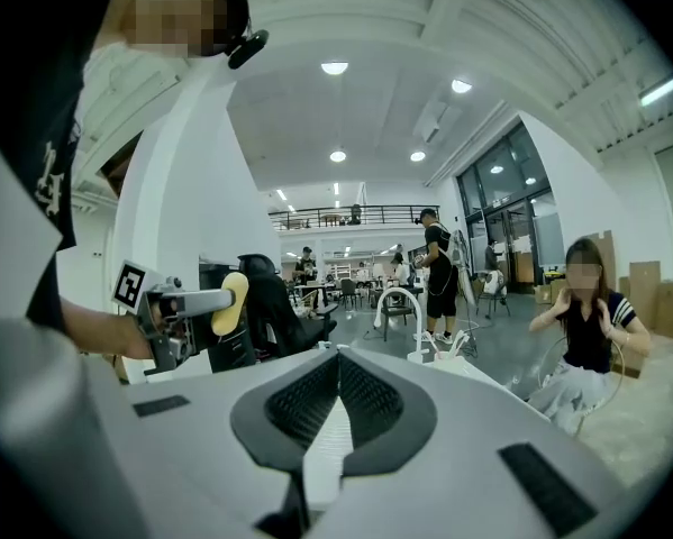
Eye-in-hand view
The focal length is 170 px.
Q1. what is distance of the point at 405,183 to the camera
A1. 649.0 centimetres

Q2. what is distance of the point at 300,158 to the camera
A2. 586.2 centimetres

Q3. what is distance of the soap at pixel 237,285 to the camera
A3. 23.0 centimetres

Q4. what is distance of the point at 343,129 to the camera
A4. 477.9 centimetres

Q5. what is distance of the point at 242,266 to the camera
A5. 101.1 centimetres

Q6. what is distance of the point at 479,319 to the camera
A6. 220.6 centimetres

